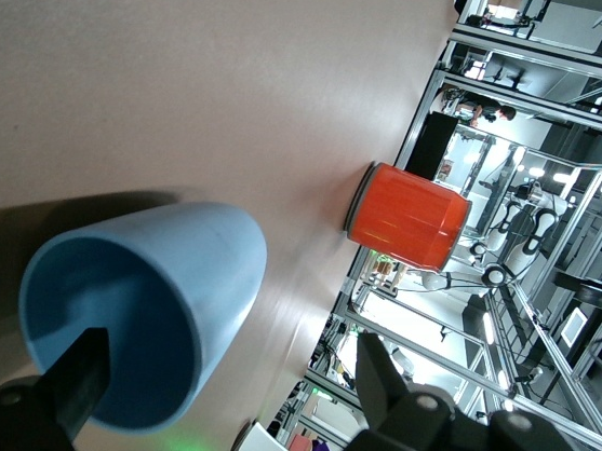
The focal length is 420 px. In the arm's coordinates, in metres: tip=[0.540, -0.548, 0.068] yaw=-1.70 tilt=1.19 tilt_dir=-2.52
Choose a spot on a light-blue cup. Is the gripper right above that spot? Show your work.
Light-blue cup: pixel (168, 277)
Where the gripper would land: (104, 279)
Offset right in the picture ≈ -0.003 m
Offset up in the picture ≈ 0.046 m
Picture right, in the arm's axes = (cos(yaw), sin(yaw)) = (cos(-1.70), sin(-1.70)) = (-0.129, -0.992)
Picture up, in the arm's axes = (-sin(yaw), cos(yaw)) = (0.992, -0.129)
Move = offset right · picture right + offset up · picture up = -0.003 · (-0.129, -0.992) + 0.046 · (0.992, -0.129) = (0.046, -0.003) m
New position = tip + move = (0.540, -0.548) + (0.046, -0.003) = (0.586, -0.551) m
Distance to move = √(0.046² + (-0.003)²) = 0.046 m
Lined up (within 0.02 m)? 0.046 ≥ 0.02, so no
